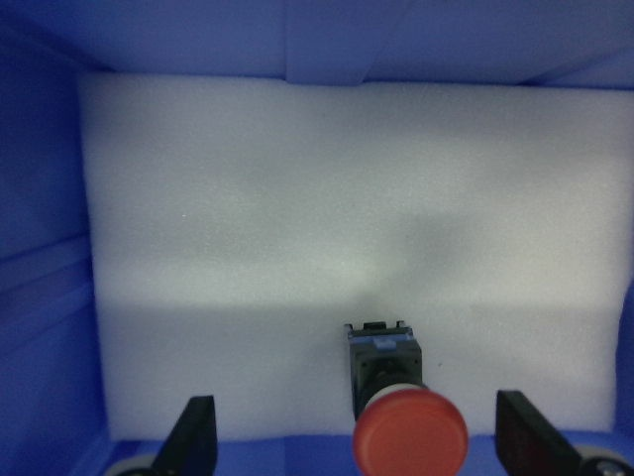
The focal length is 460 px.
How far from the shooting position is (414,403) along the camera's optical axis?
15.3 cm

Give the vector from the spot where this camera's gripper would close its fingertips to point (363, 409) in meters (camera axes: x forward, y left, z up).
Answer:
(0.010, -0.004, -0.006)

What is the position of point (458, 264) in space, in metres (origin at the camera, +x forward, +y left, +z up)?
(0.222, -0.067, -0.013)

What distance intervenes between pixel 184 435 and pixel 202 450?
0.041 ft

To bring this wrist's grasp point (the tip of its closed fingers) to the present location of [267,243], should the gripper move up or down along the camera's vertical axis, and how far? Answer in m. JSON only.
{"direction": "up", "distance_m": 0.055}

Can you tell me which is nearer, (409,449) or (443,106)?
(409,449)

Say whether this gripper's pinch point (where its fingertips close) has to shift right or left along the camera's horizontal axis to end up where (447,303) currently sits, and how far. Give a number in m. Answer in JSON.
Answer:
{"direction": "right", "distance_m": 0.051}

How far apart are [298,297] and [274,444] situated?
75mm

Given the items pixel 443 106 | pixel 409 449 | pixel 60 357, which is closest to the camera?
pixel 409 449

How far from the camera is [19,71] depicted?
15.9 cm

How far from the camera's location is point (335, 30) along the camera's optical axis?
0.131m

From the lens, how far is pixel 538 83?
205mm

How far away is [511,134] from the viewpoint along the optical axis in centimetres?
21.4

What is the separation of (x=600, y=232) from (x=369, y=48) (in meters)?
0.154

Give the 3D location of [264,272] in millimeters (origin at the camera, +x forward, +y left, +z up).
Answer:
(218, 26, -16)

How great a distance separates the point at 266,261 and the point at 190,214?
0.135 ft

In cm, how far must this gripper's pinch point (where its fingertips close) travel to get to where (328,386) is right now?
7.0

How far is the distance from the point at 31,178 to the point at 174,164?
58mm

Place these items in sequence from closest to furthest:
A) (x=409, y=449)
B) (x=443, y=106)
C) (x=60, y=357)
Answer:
(x=409, y=449) < (x=60, y=357) < (x=443, y=106)

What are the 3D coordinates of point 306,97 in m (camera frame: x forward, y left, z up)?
(0.207, 0.006, 0.063)

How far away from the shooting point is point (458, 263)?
0.222 m

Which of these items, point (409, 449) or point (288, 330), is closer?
point (409, 449)

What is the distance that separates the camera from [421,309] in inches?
8.82

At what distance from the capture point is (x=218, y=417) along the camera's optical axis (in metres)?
0.225

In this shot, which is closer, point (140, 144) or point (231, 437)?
point (140, 144)

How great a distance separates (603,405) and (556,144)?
0.135 meters

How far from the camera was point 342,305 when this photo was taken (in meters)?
0.222
